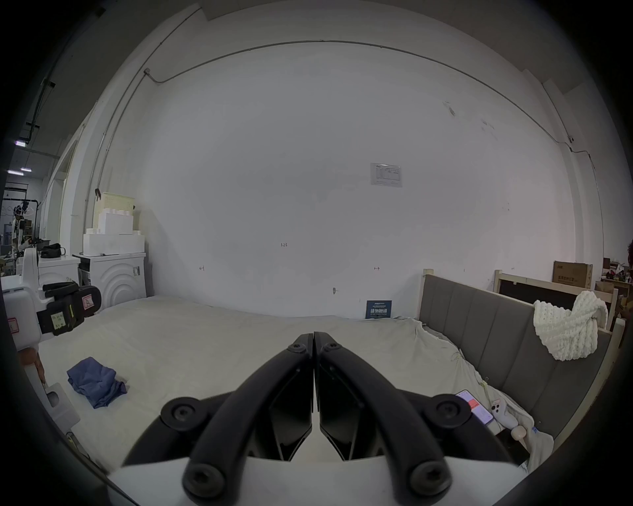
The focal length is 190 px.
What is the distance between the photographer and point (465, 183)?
1.12 m

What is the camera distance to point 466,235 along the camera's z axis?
3.726 ft

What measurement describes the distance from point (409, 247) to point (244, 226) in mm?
1125

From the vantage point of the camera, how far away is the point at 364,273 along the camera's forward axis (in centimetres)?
118.2

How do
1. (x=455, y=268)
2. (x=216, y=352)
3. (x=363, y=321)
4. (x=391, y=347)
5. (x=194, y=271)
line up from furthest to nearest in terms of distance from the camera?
(x=194, y=271) → (x=455, y=268) → (x=363, y=321) → (x=391, y=347) → (x=216, y=352)

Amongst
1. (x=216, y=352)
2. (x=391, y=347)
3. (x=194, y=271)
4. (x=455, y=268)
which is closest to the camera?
(x=216, y=352)

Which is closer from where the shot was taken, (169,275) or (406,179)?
(406,179)

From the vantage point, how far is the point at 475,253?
1135mm

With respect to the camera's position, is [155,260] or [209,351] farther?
[155,260]

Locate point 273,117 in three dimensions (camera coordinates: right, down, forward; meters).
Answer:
(-0.330, -1.044, 1.162)

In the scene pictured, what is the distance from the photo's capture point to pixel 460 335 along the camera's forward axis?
612mm

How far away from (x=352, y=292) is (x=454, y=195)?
1.07m

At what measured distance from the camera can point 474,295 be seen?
0.58 meters

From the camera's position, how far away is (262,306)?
121.2 centimetres

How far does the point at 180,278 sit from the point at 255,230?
2.548 ft

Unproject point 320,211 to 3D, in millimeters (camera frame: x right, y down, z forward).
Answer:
(24, -272, 1181)

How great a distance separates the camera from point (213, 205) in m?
1.21

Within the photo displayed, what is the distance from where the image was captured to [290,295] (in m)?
1.20

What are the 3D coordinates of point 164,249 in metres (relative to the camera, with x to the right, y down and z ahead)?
(-1.300, -0.038, 1.247)

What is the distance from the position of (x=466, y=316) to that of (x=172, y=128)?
102.98 inches

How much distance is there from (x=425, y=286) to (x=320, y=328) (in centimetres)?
70.0

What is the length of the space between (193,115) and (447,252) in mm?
2484

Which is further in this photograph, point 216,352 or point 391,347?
point 391,347
